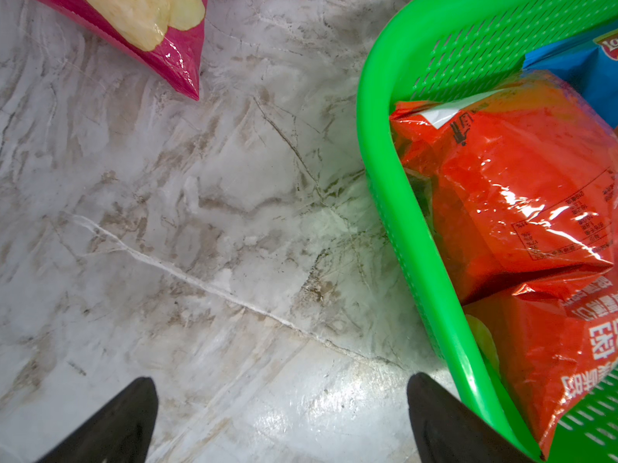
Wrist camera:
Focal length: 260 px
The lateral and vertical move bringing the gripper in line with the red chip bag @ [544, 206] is 5.2 in to the right and 1.7 in up.
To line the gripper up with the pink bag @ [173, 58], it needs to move 3.0 in to the left.
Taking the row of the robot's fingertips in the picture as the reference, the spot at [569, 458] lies below it.
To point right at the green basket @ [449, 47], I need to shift 3.9 in to the right and 4.5 in up.
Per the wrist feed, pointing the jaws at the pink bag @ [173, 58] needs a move up.
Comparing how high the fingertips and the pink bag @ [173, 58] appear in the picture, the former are lower.
